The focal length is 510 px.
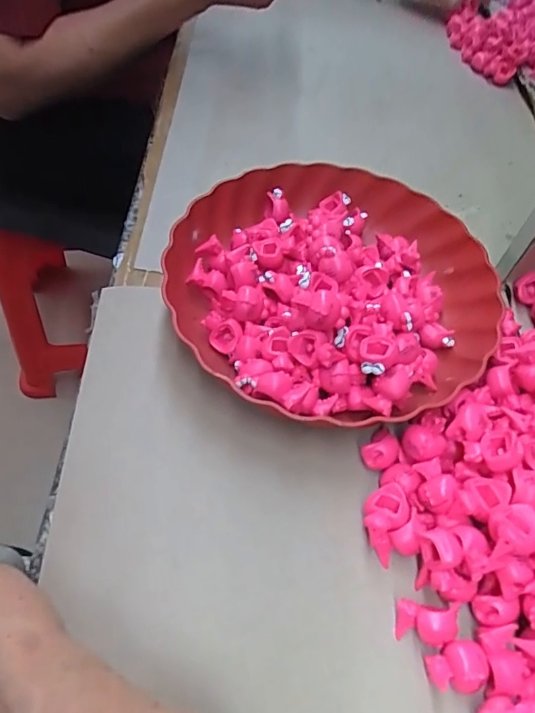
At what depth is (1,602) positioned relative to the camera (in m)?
0.247

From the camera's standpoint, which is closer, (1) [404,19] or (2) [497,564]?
(2) [497,564]

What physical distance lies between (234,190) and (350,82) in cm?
41.7

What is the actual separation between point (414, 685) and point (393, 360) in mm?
184

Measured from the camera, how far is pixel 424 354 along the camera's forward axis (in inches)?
14.37

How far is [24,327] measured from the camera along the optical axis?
1.072 meters

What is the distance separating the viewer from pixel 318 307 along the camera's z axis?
327 mm

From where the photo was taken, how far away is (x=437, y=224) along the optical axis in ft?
1.427

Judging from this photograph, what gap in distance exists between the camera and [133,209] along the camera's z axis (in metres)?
0.472

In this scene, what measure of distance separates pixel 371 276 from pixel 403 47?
68.0 cm

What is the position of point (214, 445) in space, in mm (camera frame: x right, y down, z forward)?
(-36, 60, 347)

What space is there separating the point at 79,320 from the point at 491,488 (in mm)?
962

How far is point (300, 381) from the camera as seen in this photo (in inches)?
13.75

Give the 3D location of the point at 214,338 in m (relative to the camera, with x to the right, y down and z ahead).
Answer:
(-0.039, -0.013, 0.374)

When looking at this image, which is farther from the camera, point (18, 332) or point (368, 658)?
point (18, 332)

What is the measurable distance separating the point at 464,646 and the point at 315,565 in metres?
0.089

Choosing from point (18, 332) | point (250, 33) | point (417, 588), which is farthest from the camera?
point (18, 332)

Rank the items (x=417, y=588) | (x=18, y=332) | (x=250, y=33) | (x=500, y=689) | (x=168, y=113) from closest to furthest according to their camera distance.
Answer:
(x=500, y=689)
(x=417, y=588)
(x=168, y=113)
(x=250, y=33)
(x=18, y=332)

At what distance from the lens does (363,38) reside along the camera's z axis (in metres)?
0.776

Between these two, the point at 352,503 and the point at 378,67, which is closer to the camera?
the point at 352,503

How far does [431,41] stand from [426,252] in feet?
2.029

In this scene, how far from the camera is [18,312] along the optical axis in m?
1.079

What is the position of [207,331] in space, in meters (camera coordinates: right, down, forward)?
(-0.044, -0.019, 0.374)
